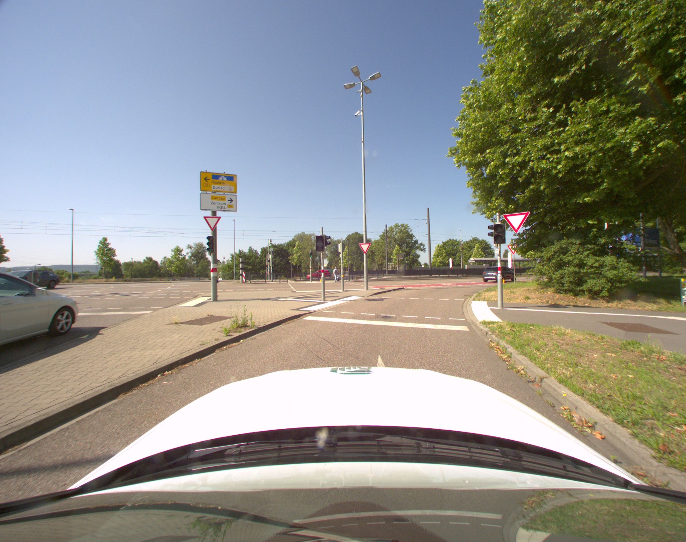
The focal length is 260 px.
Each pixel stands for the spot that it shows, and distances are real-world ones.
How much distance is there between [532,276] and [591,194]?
169 inches

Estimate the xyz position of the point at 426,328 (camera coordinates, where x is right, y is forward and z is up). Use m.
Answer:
(1.99, 6.51, -1.48)

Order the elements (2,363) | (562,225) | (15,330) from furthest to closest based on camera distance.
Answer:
(562,225)
(15,330)
(2,363)

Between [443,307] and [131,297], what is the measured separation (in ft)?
54.1

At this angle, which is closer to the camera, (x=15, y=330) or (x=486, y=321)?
(x=15, y=330)

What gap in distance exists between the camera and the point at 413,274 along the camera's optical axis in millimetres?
31149

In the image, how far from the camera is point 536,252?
42.1ft

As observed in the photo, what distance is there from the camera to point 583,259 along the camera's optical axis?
1091 cm

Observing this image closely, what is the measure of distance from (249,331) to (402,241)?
7598cm

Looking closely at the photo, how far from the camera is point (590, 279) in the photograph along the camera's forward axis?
10896mm

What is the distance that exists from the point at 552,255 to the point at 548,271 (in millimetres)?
947

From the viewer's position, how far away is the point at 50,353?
433cm

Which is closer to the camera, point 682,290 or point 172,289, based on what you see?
point 682,290

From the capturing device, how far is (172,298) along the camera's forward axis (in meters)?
13.6

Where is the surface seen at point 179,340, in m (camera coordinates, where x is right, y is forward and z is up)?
(-3.41, 5.19, -1.41)

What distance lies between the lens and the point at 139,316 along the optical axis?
326 inches

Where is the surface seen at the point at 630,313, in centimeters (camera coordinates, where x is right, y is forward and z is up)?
(888, 806, -137)

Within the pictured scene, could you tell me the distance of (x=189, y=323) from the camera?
6.94m

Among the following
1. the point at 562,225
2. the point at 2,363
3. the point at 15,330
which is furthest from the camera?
the point at 562,225

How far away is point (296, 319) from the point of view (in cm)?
778

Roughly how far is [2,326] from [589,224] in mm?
19957

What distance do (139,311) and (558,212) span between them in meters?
18.0

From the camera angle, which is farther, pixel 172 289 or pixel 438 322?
pixel 172 289
